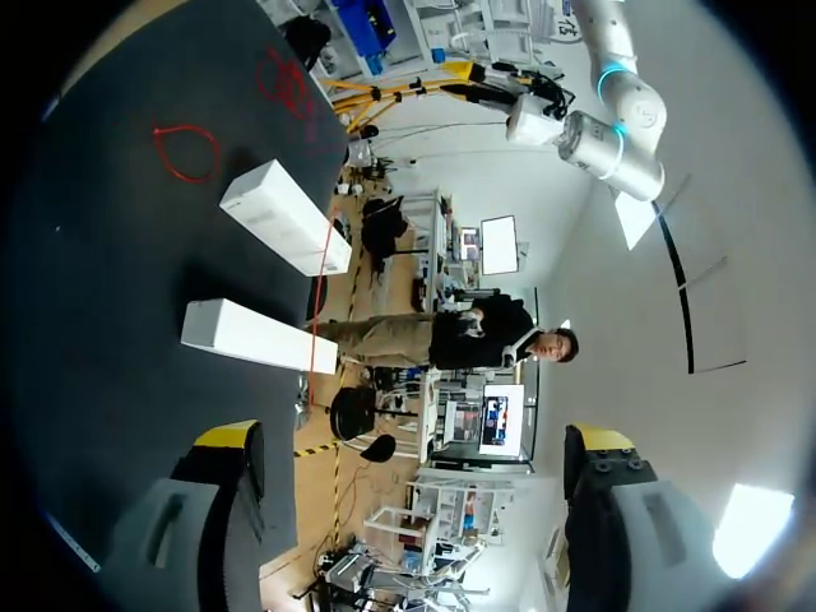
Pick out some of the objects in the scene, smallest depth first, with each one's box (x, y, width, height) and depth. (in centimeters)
- white box: [181, 298, 157, 77]; 26.5 cm
- white box: [221, 161, 131, 116]; 32.9 cm
- yellow tripod: [321, 61, 153, 73]; 135.1 cm
- black office chair: [329, 386, 80, 77]; 148.4 cm
- white desk: [399, 368, 42, 97]; 177.5 cm
- computer monitor: [479, 385, 45, 71]; 204.3 cm
- computer monitor: [481, 215, 38, 60]; 248.4 cm
- computer monitor: [459, 227, 22, 34]; 262.5 cm
- white desk: [400, 190, 46, 122]; 278.0 cm

